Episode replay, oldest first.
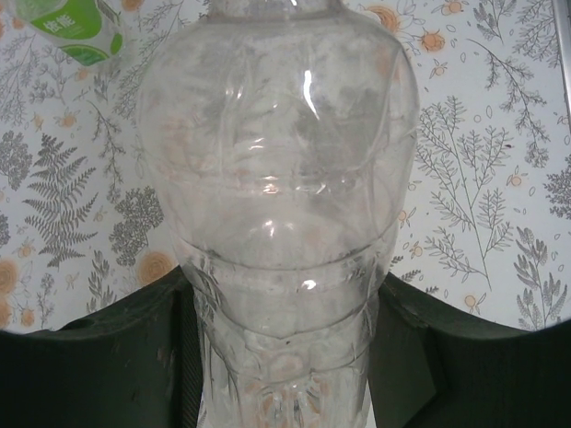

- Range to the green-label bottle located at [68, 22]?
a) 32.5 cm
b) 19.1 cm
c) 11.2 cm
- a
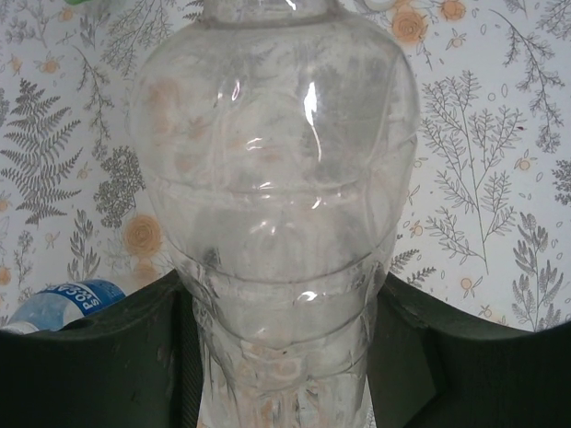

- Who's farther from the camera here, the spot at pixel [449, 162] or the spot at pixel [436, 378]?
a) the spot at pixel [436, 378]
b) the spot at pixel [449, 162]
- b
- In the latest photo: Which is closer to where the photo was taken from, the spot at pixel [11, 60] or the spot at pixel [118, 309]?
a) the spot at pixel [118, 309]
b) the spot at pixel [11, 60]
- a
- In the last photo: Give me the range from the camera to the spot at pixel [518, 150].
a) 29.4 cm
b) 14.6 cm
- a
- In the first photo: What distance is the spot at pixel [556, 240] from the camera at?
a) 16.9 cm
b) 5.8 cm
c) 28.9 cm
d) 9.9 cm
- c
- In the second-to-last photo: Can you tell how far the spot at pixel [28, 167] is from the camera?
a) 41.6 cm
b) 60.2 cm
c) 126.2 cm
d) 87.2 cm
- a
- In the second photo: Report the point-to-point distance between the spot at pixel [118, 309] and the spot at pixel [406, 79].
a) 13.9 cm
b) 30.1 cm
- b
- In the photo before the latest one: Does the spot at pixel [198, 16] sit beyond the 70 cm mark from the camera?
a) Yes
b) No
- b
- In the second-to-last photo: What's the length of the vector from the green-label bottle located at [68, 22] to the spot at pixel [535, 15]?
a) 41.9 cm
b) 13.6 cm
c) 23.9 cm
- a
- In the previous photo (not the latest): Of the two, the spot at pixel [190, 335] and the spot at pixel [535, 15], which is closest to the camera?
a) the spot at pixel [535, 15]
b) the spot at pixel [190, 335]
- b
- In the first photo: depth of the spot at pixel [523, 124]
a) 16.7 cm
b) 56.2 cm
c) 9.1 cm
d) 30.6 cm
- d
